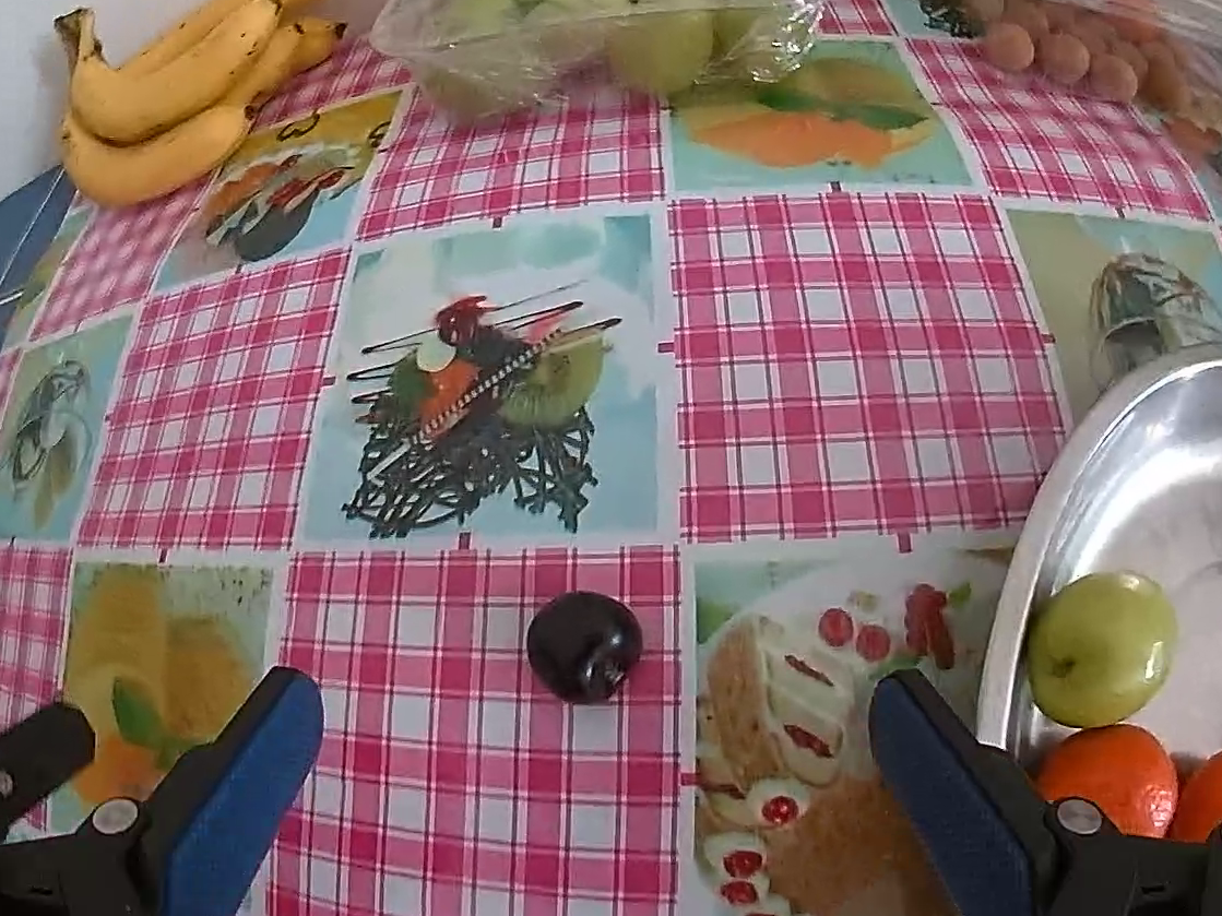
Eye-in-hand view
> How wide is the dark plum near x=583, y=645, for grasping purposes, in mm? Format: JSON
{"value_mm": 27}
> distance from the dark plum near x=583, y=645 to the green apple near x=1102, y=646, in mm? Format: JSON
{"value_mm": 120}
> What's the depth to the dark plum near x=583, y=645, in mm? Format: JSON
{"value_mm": 152}
